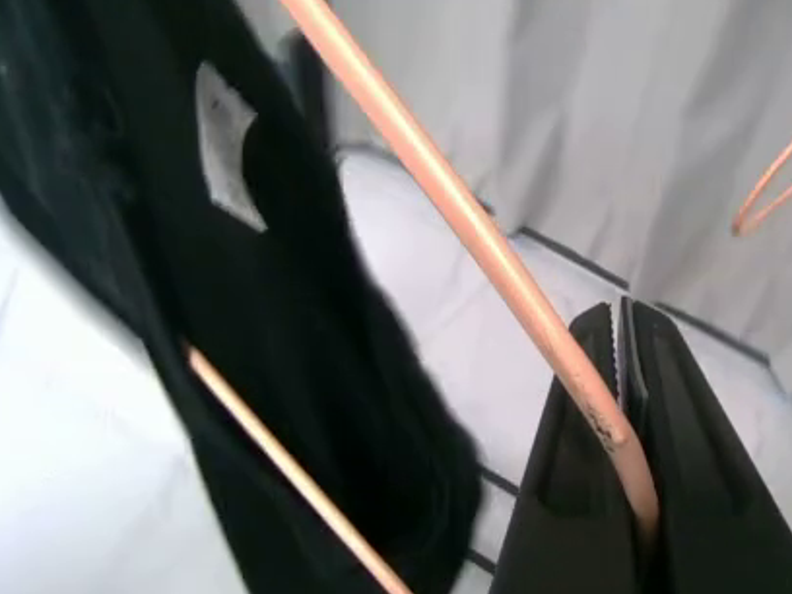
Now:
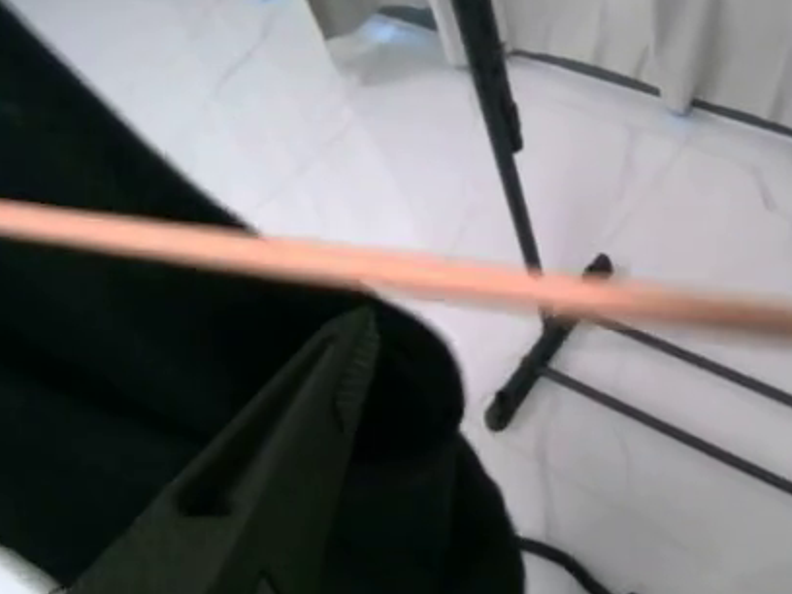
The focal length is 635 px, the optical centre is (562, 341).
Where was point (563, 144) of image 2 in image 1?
[395, 242]
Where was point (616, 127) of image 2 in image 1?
[448, 236]
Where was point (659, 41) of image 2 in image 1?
[499, 170]
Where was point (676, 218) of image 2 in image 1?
[490, 332]
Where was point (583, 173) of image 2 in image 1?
[409, 274]
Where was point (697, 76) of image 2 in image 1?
[529, 207]
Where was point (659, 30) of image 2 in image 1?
[500, 160]
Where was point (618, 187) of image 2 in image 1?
[440, 293]
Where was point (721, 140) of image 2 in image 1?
[542, 268]
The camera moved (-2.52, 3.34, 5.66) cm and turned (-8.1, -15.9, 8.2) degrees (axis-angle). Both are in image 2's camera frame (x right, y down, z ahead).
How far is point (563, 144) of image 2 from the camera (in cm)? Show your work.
Match in image 1: (395, 242)
Lens distortion: small
With the camera's turn undone = (395, 242) rotated by (8.1, 15.9, -8.2) degrees = (554, 165)
Parallax in y = 165 - 144 = 21 px
Pixels from centre = 165 - 341 = -176 px
Depth = (focal length · move down - pixels from centre · move ahead) / parallax = (635 · 3.34 - (-176) · 5.66) / 21 = (2120.9 - (-996.16)) / 21 = 3117.06 / 21 = 148.4 cm
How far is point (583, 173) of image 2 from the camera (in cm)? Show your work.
Match in image 1: (409, 274)
Lens distortion: small
With the camera's turn undone = (409, 274) rotated by (8.1, 15.9, -8.2) degrees = (572, 194)
Parallax in y = 194 - 173 = 21 px
Pixels from centre = 194 - 341 = -147 px
Depth = (focal length · move down - pixels from centre · move ahead) / parallax = (635 · 3.34 - (-147) · 5.66) / 21 = (2120.9 - (-832.02)) / 21 = 2952.92 / 21 = 140.6 cm
